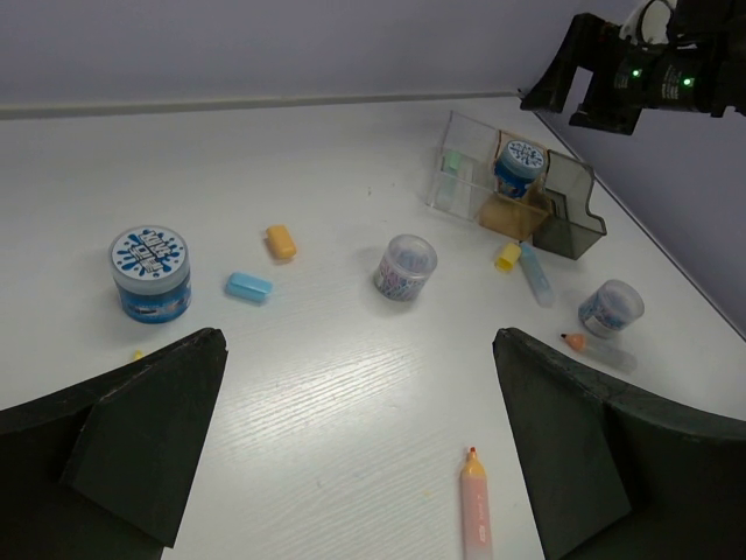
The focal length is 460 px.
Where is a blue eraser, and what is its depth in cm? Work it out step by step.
Position in the image: (245, 286)
Edge pixels: (228, 281), (267, 294)
Size in pixels = sqrt((267 - 228)^2 + (294 - 281)^2) = 41 px
Physical size ≈ 4.0 cm
Depth = focal length * physical size / size in pixels = 460 * 4.0 / 41 = 44.9 cm
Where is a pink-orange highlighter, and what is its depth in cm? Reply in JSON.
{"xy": [474, 508], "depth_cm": 40.3}
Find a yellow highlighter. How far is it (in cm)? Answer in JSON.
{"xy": [283, 250], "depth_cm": 50.0}
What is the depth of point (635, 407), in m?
0.08
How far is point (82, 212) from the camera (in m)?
0.47
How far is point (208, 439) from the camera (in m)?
0.38
